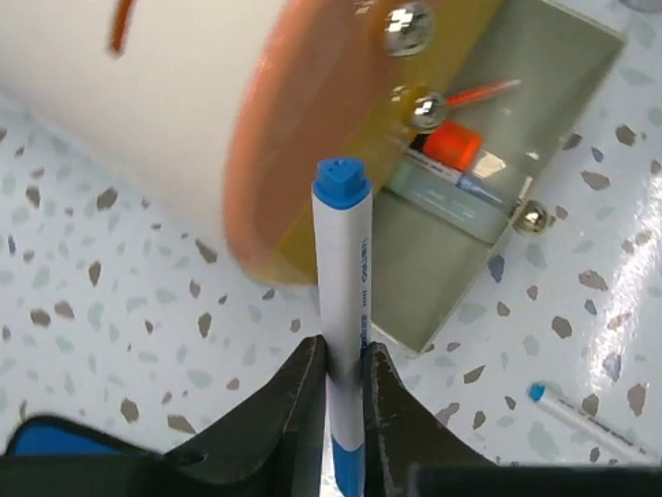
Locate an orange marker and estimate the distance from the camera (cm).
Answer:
(451, 145), 35.9 cm

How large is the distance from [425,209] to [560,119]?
0.357 ft

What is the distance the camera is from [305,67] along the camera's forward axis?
0.171 meters

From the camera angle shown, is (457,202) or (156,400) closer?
(457,202)

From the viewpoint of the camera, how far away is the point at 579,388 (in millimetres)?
350

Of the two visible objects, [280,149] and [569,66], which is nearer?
[280,149]

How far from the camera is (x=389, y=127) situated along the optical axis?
25.9 cm

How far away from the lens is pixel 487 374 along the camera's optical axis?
0.366 meters

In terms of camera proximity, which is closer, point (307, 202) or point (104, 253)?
point (307, 202)

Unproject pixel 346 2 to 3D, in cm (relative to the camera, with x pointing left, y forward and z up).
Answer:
(-0.5, 17.0, 7.8)

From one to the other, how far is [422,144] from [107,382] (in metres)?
0.308

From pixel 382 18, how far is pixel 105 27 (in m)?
0.095

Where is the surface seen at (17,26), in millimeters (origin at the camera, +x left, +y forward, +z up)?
(117, 209, 83)

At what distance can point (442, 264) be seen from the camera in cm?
36.3

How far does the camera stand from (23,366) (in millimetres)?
454

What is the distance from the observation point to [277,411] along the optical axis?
0.093 m

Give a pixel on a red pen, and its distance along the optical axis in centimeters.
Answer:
(482, 94), 34.9 centimeters

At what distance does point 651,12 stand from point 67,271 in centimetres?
50.0

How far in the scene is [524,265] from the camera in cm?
37.0
